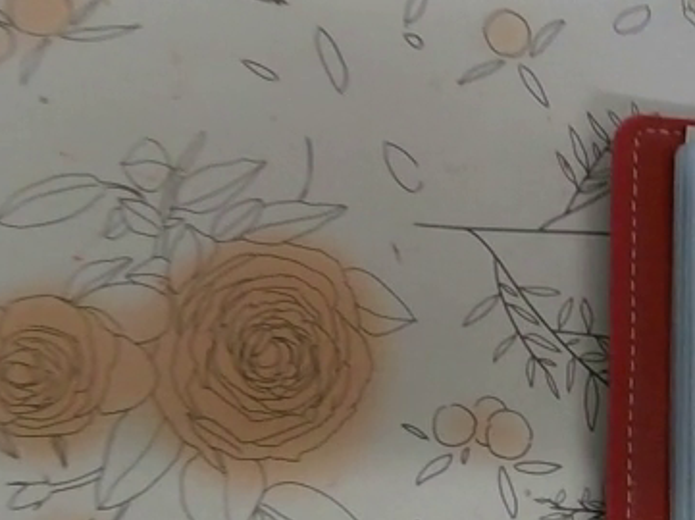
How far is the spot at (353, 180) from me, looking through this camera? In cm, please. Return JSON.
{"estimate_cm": 14.5}

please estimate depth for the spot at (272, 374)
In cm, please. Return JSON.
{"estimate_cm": 14.2}

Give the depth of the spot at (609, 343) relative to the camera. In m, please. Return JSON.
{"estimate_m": 0.149}

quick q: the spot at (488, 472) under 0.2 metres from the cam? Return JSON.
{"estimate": true}

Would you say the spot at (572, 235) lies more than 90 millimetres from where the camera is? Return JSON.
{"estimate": true}

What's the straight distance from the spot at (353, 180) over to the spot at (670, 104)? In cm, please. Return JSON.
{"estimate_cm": 6.6}

